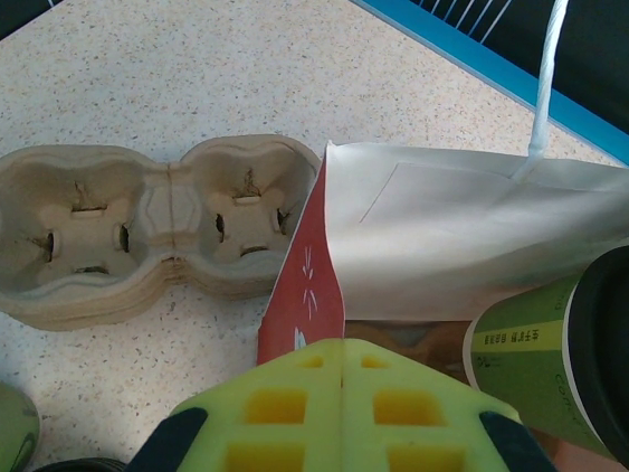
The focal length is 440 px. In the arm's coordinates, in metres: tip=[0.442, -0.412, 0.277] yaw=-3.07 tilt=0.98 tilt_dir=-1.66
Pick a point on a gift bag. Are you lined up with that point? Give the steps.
Gift bag: at (459, 238)
Going straight down, the gripper lands at: (263, 411)
Gap right in the picture ≈ 0.058 m
Gap up in the picture ≈ 0.054 m
Picture right, in the arm's axes = (cos(yaw), sin(yaw)) = (cos(-3.07), sin(-3.07)) = (-0.997, -0.072)
Picture up, in the arm's axes = (-sin(yaw), cos(yaw)) = (0.072, -0.997)
Move = gap right · picture right + gap up · picture up = 0.058 · (-0.997, -0.072) + 0.054 · (0.072, -0.997) = (-0.054, -0.058) m
Goal = tip + move = (0.442, -0.412) + (-0.054, -0.058) = (0.388, -0.470) m
Distance to move = √((-0.054)² + (-0.058)²) = 0.079 m
Lined up (within 0.02 m)? 0.079 ≥ 0.02, so no
